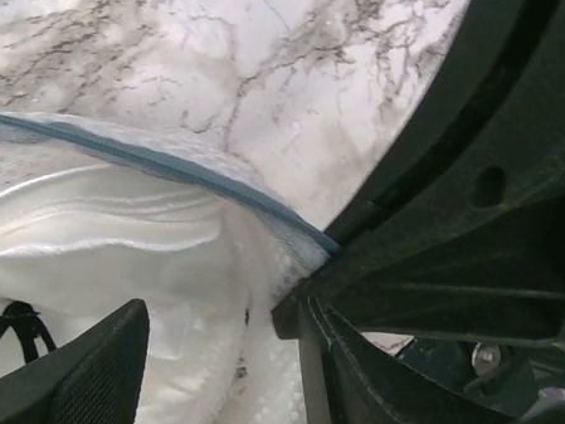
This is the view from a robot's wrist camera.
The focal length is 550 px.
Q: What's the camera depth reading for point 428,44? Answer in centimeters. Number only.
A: 36.2
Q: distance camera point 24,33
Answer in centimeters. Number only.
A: 23.2
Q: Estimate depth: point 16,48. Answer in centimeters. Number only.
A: 23.0
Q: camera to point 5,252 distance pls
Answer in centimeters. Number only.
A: 14.0
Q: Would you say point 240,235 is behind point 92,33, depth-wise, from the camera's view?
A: no
